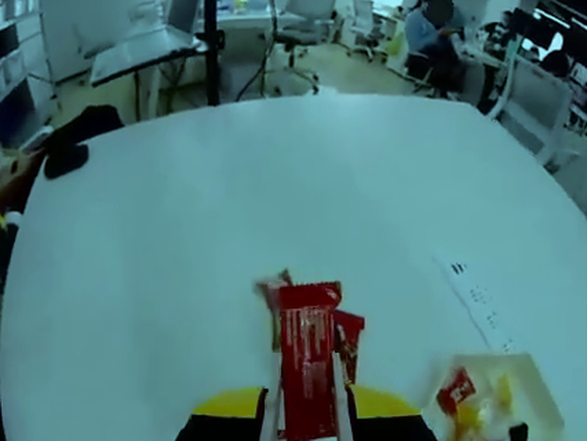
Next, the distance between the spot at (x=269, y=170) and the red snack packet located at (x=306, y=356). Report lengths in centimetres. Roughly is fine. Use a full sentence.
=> From the spot at (x=269, y=170) to the red snack packet located at (x=306, y=356) it is 32 cm.
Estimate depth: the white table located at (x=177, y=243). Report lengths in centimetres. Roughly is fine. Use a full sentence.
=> The picture puts the white table located at (x=177, y=243) at a depth of 32 cm.
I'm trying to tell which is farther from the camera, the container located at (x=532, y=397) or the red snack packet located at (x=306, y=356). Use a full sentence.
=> Out of the container located at (x=532, y=397) and the red snack packet located at (x=306, y=356), the one further from the camera is the container.
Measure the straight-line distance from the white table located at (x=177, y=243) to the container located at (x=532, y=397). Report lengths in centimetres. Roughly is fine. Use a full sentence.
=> From the white table located at (x=177, y=243) to the container located at (x=532, y=397) it is 45 cm.
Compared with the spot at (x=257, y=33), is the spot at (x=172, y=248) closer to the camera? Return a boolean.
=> true
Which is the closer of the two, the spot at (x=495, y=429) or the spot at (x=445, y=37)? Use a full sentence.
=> Between the spot at (x=445, y=37) and the spot at (x=495, y=429), the nearer to the camera turns out to be the spot at (x=495, y=429).
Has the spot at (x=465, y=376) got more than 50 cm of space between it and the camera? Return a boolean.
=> false
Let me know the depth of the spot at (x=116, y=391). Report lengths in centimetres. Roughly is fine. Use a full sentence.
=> The spot at (x=116, y=391) has a depth from the camera of 20 cm.
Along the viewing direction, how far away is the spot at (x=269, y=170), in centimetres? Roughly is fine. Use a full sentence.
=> The spot at (x=269, y=170) has a depth from the camera of 42 cm.
